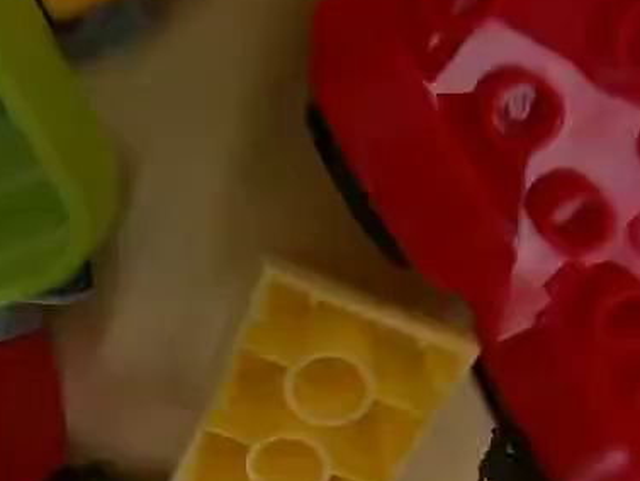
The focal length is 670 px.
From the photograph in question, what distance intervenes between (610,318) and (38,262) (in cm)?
6.6

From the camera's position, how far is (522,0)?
7.1 cm

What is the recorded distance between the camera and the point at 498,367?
0.09 meters

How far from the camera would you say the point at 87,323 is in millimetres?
115

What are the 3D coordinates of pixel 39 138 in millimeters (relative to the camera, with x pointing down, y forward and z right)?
(-10, 62, -27)

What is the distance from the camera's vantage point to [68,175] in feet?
0.21

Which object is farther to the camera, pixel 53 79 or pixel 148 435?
pixel 148 435

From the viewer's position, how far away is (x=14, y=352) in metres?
0.10

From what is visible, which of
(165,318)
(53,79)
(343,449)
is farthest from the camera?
(165,318)

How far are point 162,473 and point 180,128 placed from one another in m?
0.07

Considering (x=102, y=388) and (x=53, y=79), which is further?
(x=102, y=388)

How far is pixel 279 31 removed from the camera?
0.10 meters

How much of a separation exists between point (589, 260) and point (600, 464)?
30 mm

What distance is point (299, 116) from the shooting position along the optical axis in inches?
3.90

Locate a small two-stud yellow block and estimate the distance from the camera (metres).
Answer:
(313, 418), 0.088 metres

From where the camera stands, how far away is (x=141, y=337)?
117 millimetres

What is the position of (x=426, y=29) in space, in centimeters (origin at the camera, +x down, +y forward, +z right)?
(-2.3, 7.2, 1.1)
